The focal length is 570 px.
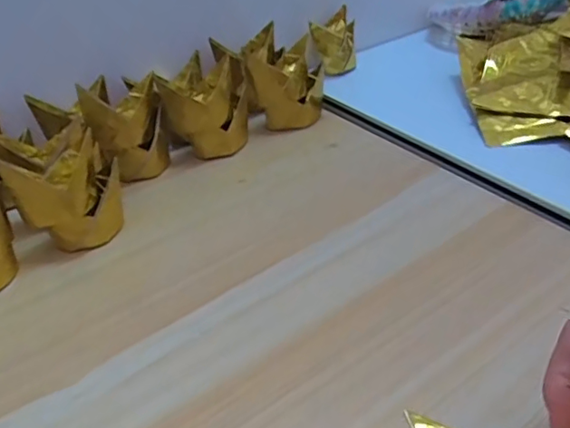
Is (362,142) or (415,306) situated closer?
(415,306)

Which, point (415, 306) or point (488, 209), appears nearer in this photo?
point (415, 306)

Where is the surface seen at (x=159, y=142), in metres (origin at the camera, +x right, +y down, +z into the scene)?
(-0.094, -0.053, 0.428)

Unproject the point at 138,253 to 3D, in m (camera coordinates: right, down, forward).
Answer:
(-0.093, 0.025, 0.363)

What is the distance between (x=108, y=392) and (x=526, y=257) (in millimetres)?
237

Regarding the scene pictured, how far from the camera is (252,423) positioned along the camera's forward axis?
0.835 ft

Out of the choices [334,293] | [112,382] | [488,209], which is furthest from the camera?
[488,209]

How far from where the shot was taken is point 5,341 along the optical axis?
0.308 metres

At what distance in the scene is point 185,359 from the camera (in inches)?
11.30

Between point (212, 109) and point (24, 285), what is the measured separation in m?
0.178

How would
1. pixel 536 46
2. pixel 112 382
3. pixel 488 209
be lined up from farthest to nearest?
pixel 536 46 > pixel 488 209 > pixel 112 382

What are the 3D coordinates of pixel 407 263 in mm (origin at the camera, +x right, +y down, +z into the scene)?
(72, 29, 332)

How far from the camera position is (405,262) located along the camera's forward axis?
0.333 m

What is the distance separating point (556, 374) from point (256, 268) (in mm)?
176

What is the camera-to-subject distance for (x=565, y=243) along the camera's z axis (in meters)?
0.329

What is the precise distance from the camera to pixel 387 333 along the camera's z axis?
29.1cm

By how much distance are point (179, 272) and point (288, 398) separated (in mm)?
113

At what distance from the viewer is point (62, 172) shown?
36.8cm

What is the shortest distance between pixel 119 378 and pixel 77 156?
146 millimetres

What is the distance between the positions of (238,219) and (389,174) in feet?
0.376

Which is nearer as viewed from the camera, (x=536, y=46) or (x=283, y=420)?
(x=283, y=420)

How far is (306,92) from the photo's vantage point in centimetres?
46.5

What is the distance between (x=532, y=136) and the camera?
0.406m
